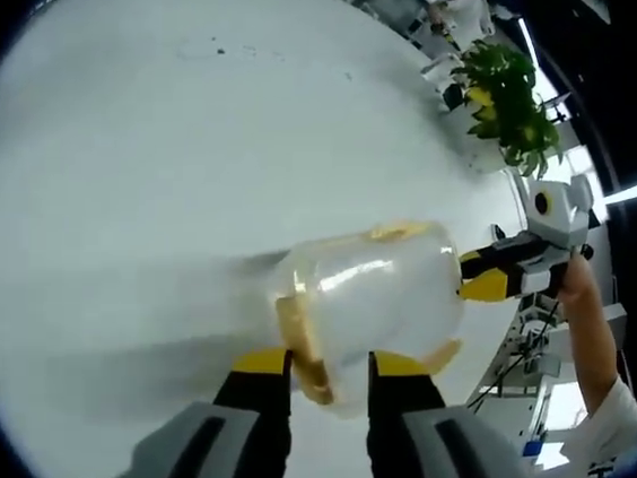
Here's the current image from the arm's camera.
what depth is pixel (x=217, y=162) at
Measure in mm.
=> 180 mm from the camera.
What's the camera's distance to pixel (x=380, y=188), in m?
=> 0.283 m from the camera.
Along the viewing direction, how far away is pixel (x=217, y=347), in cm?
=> About 14.6 cm from the camera.
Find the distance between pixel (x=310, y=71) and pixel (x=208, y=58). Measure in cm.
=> Best guess: 14.5 cm.
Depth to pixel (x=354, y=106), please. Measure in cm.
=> 30.4 cm from the camera.
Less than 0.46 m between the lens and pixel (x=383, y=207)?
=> yes
